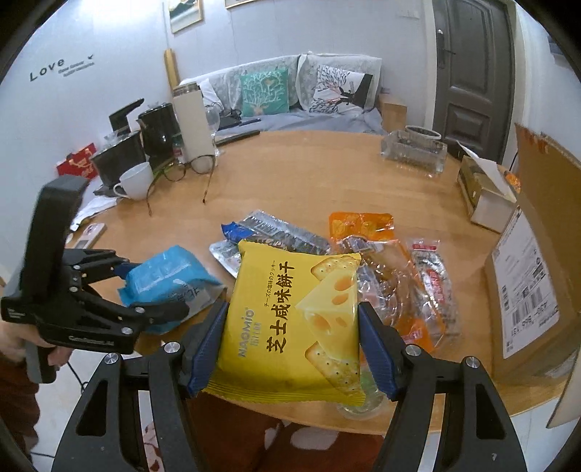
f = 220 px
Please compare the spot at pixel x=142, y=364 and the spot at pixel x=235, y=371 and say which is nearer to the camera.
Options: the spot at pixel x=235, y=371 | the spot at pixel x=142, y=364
the spot at pixel x=142, y=364

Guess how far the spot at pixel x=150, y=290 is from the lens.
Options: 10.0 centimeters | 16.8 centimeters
16.8 centimeters

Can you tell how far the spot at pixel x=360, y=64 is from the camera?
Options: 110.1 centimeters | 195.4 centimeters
110.1 centimeters

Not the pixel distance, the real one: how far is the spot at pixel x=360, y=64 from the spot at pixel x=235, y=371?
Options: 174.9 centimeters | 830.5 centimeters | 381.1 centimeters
174.9 centimeters

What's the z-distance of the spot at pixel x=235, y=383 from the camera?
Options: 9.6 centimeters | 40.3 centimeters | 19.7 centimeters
9.6 centimeters

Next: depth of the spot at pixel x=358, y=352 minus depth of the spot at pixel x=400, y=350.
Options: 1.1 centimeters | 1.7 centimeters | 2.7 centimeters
2.7 centimeters

